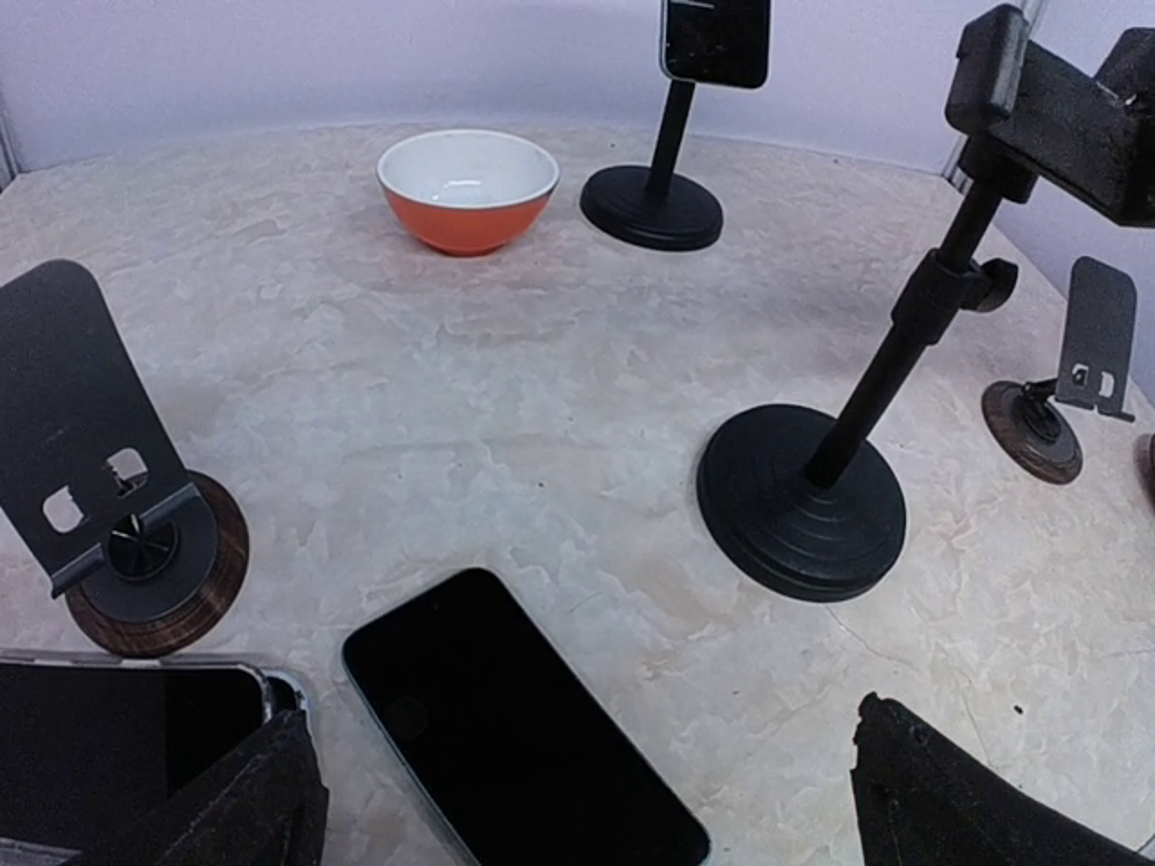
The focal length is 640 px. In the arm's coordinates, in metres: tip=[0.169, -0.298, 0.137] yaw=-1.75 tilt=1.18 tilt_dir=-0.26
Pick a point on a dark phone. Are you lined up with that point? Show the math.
Dark phone: at (101, 744)
Where the gripper would land, going straight down: (523, 827)
Error right in the image ≈ -0.152 m
Error up in the image ≈ 0.004 m
Image right, in the arm's axes = (cos(yaw), sin(yaw)) = (cos(-1.75), sin(-1.75)) = (-0.178, -0.984)
Image up, in the arm's axes = (-sin(yaw), cos(yaw)) = (0.984, -0.178)
Move = error right * image right + error up * image up = -0.152 * (-0.178, -0.984) + 0.004 * (0.984, -0.178) = (0.031, 0.149) m
Target = tip + move = (0.169, -0.298) + (0.031, 0.149) = (0.200, -0.149) m
Distance to move = sqrt(0.031^2 + 0.149^2) = 0.152 m
Lined up (within 0.02 m)? 0.152 >= 0.02, so no
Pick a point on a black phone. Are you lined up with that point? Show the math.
Black phone: at (527, 767)
Where the gripper would land, going straight down: (523, 827)
Error right in the image ≈ 0.002 m
Error up in the image ≈ 0.023 m
Image right, in the arm's axes = (cos(yaw), sin(yaw)) = (cos(-1.75), sin(-1.75)) = (-0.178, -0.984)
Image up, in the arm's axes = (-sin(yaw), cos(yaw)) = (0.984, -0.178)
Move = error right * image right + error up * image up = 0.002 * (-0.178, -0.984) + 0.023 * (0.984, -0.178) = (0.022, -0.006) m
Target = tip + move = (0.169, -0.298) + (0.022, -0.006) = (0.191, -0.304) m
Distance to move = sqrt(0.022^2 + (-0.006)^2) = 0.023 m
Lined up (within 0.02 m)? 0.023 >= 0.02, so no
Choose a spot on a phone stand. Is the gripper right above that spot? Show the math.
Phone stand: at (121, 576)
Where the gripper would land, going straight down: (523, 827)
Error right in the image ≈ -0.171 m
Error up in the image ≈ 0.076 m
Image right, in the arm's axes = (cos(yaw), sin(yaw)) = (cos(-1.75), sin(-1.75)) = (-0.178, -0.984)
Image up, in the arm's axes = (-sin(yaw), cos(yaw)) = (0.984, -0.178)
Move = error right * image right + error up * image up = -0.171 * (-0.178, -0.984) + 0.076 * (0.984, -0.178) = (0.105, 0.155) m
Target = tip + move = (0.169, -0.298) + (0.105, 0.155) = (0.274, -0.143) m
Distance to move = sqrt(0.105^2 + 0.155^2) = 0.187 m
Lined up (within 0.02 m)? 0.187 >= 0.02, so no
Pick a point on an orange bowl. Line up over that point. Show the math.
Orange bowl: at (462, 217)
Where the gripper would land, going straight down: (523, 827)
Error right in the image ≈ -0.050 m
Error up in the image ≈ 0.306 m
Image right, in the arm's axes = (cos(yaw), sin(yaw)) = (cos(-1.75), sin(-1.75)) = (-0.178, -0.984)
Image up, in the arm's axes = (-sin(yaw), cos(yaw)) = (0.984, -0.178)
Move = error right * image right + error up * image up = -0.050 * (-0.178, -0.984) + 0.306 * (0.984, -0.178) = (0.310, -0.005) m
Target = tip + move = (0.169, -0.298) + (0.310, -0.005) = (0.479, -0.303) m
Distance to move = sqrt(0.310^2 + (-0.005)^2) = 0.310 m
Lined up to begin with (within 0.02 m)? 0.310 >= 0.02, so no
